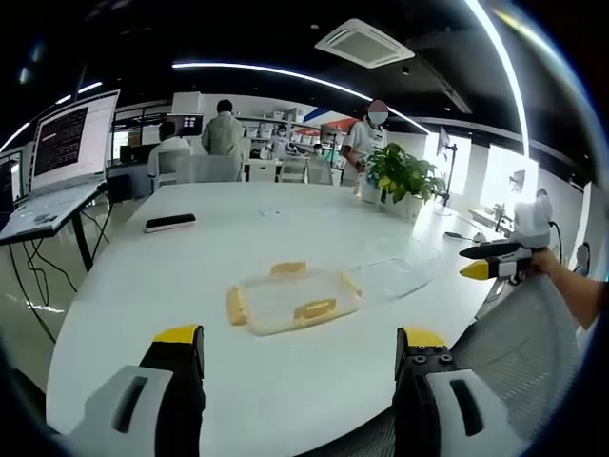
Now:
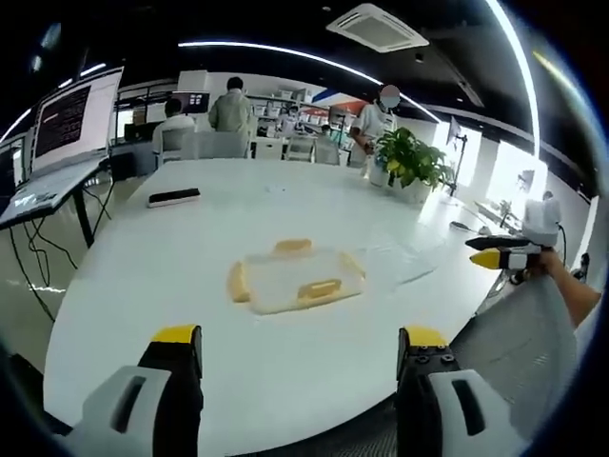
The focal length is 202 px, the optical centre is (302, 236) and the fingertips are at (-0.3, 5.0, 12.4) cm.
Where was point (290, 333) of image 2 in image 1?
[288, 353]
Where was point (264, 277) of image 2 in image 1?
[261, 299]
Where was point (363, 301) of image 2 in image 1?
[359, 318]
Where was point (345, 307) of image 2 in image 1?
[342, 325]
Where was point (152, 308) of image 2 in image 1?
[152, 330]
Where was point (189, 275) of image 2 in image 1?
[188, 299]
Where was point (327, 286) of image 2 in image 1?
[322, 306]
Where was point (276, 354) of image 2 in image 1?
[275, 373]
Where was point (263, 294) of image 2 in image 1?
[260, 316]
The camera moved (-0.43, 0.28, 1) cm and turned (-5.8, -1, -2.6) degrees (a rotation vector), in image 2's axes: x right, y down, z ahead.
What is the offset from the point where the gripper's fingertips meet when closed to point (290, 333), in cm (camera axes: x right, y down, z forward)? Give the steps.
Match in image 1: (288, 353)
Lens distortion: too large to triangulate
Estimated depth ~ 20.6 cm
Right of the camera ~ -1.3 cm
Down from the camera ~ 10.8 cm
From the fingertips = (right, down, depth) - fingertips = (-1.3, 10.8, 20.6) - (-0.3, 5.0, 12.4) = (-1.0, 5.8, 8.2) cm
Would the fingertips close on that exact spot? no
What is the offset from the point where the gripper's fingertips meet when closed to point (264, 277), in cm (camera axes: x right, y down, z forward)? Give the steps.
Match in image 1: (261, 299)
Lens distortion: small
Without the rotation = (261, 299) rotated by (5.8, 1, 2.6) degrees = (263, 275)
Disparity in y = 275 - 277 = -2 px, too small to triangulate
Estimated depth ~ 28.1 cm
Right of the camera = (x - centre x) * depth / focal length = (264 - 302) * 28.1 / 202 = -5.3 cm
Down from the camera = (y - centre y) * depth / focal length = (277 - 236) * 28.1 / 202 = 5.7 cm
From the fingertips = (right, down, depth) - fingertips = (-5.3, 5.7, 28.1) - (-0.3, 5.0, 12.4) = (-5.0, 0.7, 15.7) cm
Would the fingertips close on that exact spot? no
